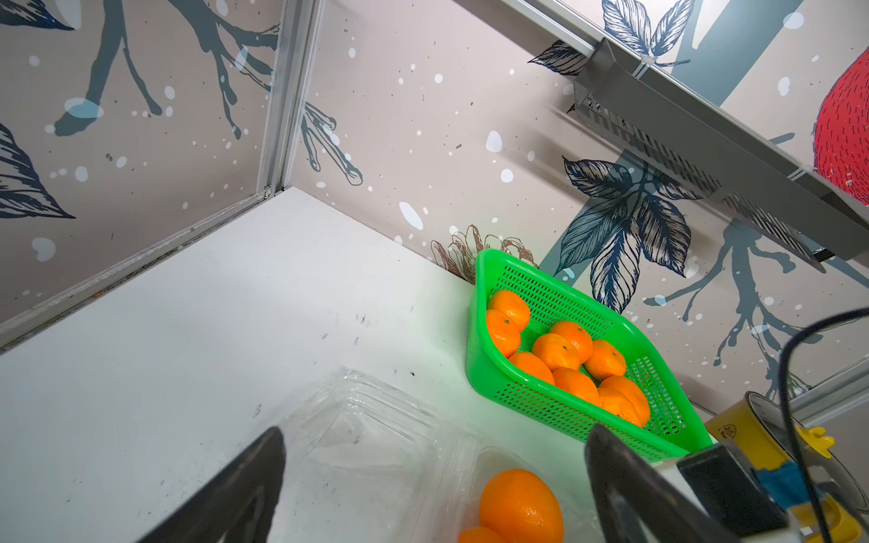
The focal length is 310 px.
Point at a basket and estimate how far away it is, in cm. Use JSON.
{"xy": [650, 440], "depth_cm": 37.0}
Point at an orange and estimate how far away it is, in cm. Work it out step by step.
Position in the image: (520, 512)
Edges: (479, 505), (559, 505)
Apparent size = 559 - 479 = 80 px
True size ~ 7.1 cm
Distance from the camera = focal length * true size / apparent size = 310 * 7.1 / 80 = 27.5 cm
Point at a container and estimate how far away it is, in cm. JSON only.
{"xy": [387, 473], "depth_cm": 30.2}
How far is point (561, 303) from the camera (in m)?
0.58
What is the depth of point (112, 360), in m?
0.27
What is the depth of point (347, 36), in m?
0.49
